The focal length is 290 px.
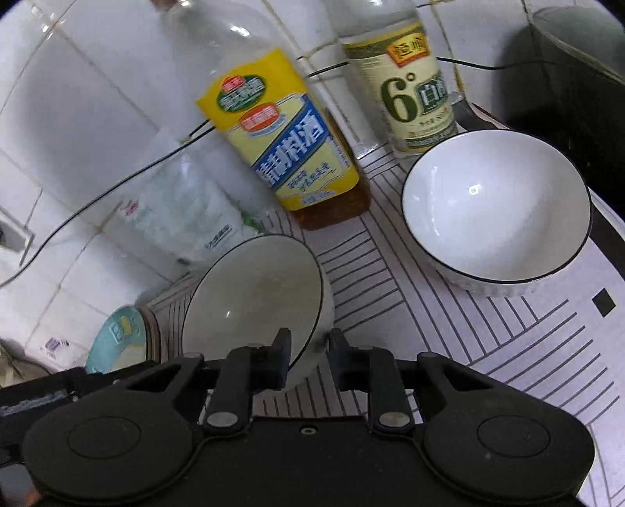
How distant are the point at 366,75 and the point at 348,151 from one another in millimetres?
77

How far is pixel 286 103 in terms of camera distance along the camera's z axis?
0.200 m

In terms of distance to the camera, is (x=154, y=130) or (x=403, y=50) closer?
(x=403, y=50)

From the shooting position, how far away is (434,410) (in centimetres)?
6.8

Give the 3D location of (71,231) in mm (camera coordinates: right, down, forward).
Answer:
(-317, -60, 288)

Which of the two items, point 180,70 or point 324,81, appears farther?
point 324,81

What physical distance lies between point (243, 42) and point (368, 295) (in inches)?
8.71

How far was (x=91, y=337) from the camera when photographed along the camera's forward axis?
418mm

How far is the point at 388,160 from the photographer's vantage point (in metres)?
0.284

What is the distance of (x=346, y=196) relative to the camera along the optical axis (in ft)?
0.862

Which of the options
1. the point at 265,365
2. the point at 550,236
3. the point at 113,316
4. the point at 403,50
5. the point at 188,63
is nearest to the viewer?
the point at 265,365

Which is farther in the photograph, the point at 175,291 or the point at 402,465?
the point at 175,291

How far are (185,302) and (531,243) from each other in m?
0.364

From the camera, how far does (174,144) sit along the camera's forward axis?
0.251m

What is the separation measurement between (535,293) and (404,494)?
16.4 cm

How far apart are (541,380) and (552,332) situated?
0.030 m

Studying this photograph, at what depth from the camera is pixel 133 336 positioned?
31.4 cm

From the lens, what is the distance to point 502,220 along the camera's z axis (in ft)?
0.584

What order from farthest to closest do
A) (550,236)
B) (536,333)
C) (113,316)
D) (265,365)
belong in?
(113,316) → (550,236) → (536,333) → (265,365)

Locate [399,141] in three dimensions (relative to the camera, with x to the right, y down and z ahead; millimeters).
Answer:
(85, -127, 243)

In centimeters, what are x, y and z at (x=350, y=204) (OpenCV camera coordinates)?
(4.0, -6.8, 26.6)

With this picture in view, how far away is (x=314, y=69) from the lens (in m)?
0.247

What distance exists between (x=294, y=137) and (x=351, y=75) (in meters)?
0.122
